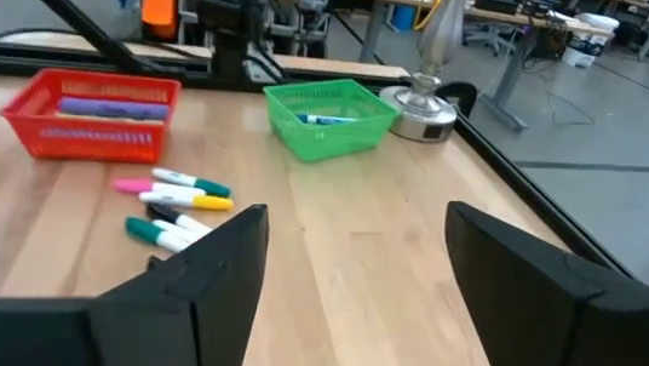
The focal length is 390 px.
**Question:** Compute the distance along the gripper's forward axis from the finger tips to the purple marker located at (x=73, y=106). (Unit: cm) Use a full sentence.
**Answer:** The approach-axis offset between the TCP and the purple marker located at (x=73, y=106) is 33.6cm.

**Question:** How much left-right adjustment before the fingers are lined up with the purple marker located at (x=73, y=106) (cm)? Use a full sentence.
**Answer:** With respect to the gripper tips, the lateral displacement of the purple marker located at (x=73, y=106) is 28.8cm left.

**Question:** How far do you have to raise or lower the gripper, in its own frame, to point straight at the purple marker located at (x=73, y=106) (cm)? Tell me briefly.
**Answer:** Go 5.2cm down.

